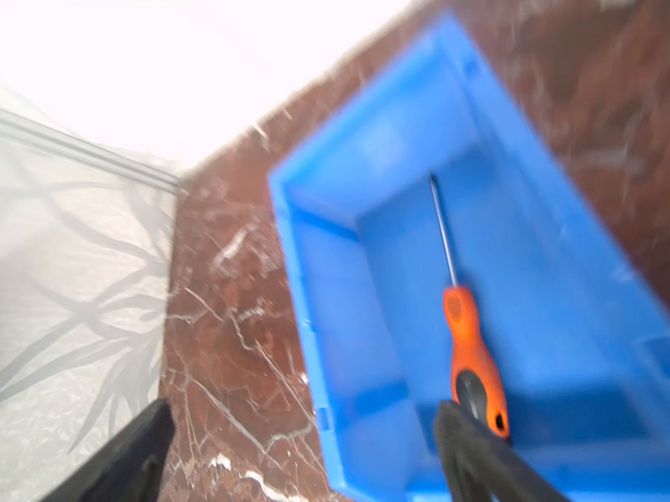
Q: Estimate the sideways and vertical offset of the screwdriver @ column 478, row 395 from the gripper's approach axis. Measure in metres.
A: Right: 0.116 m / down: 0.075 m.
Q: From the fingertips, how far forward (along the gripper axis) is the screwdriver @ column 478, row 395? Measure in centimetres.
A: 6.2 cm.
